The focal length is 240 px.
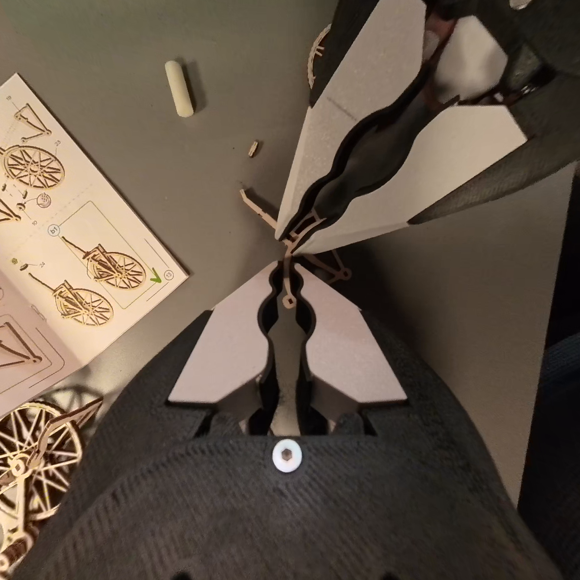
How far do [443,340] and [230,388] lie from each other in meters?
0.145

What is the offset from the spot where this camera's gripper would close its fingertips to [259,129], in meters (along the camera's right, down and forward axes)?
(-0.019, -0.086, 0.001)

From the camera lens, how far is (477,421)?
6.18 inches

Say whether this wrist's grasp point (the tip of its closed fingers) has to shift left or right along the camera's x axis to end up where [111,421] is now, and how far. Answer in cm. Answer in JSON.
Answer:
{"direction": "left", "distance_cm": 4.4}

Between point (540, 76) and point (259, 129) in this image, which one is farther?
point (259, 129)

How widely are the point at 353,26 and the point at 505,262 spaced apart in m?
0.154

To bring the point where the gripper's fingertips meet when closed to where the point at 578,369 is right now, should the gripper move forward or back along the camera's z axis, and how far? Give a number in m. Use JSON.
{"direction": "forward", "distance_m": 0.060}

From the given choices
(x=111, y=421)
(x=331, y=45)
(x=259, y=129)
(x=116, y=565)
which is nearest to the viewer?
(x=116, y=565)

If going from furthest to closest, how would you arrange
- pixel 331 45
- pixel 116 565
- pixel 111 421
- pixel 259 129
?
pixel 259 129, pixel 331 45, pixel 111 421, pixel 116 565

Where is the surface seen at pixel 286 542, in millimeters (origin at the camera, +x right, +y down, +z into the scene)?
(-1, 41, 40)

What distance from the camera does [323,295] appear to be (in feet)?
0.345

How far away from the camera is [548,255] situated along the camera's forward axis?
154mm

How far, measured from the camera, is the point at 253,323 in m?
0.090

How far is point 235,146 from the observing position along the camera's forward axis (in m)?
0.153

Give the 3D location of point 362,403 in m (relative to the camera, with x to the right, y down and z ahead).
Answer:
(0.019, 0.030, 0.064)

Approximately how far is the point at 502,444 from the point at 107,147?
0.315 meters

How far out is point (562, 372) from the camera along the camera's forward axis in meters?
0.216

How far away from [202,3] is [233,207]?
12.6cm

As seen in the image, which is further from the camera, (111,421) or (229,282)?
(229,282)

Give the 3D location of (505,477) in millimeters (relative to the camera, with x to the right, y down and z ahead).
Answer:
(140, 121, 158)

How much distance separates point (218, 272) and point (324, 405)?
0.110 m

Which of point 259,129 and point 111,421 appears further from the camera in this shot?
point 259,129

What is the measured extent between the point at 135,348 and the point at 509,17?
0.215 meters

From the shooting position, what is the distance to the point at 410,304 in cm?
15.6

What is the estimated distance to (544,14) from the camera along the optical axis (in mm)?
63

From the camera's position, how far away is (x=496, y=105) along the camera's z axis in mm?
77

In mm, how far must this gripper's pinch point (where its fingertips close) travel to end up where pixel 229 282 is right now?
41
